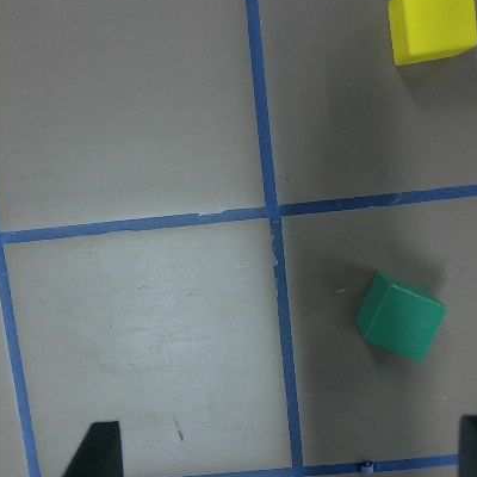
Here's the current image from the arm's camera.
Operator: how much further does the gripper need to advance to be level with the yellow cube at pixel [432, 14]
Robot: 25.4 cm
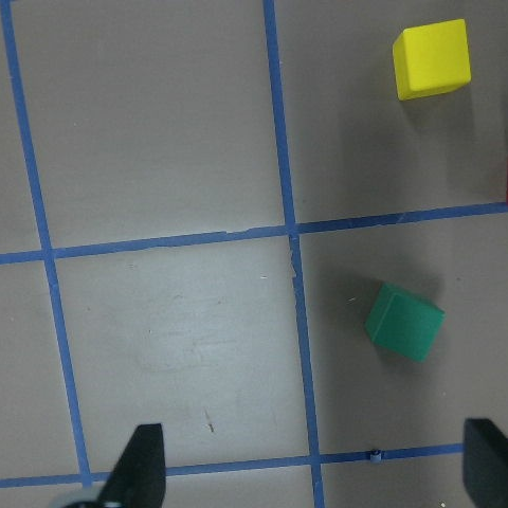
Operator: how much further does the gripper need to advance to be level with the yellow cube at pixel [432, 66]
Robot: 25.8 cm
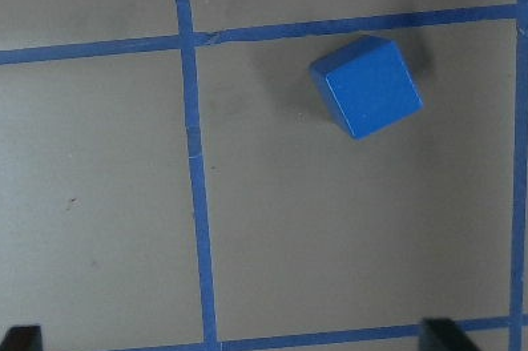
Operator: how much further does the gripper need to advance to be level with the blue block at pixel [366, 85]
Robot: 23.6 cm
